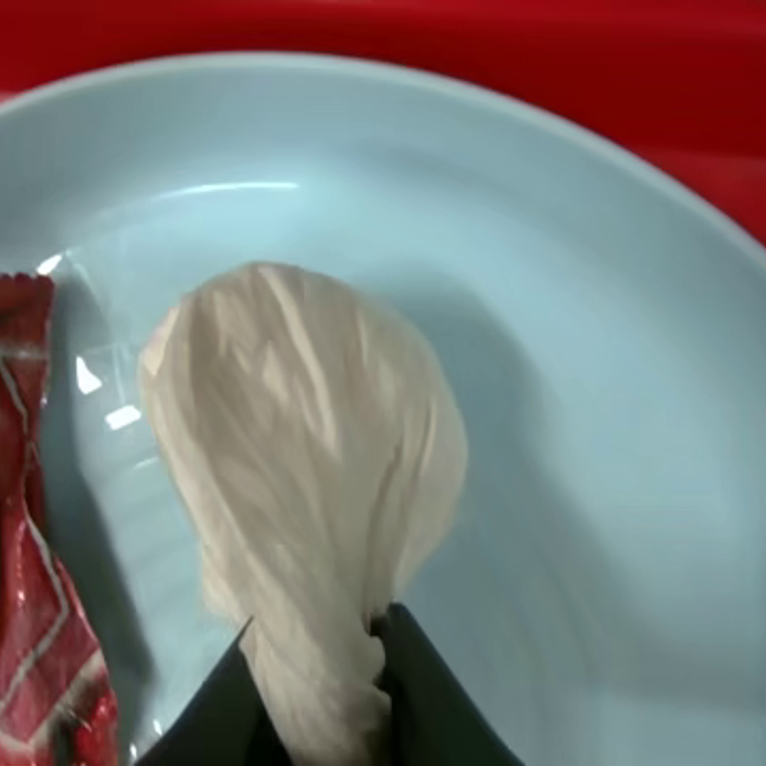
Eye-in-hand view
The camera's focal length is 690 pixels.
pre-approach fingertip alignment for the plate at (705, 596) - 2.0 inches to the right, then 0.3 inches up
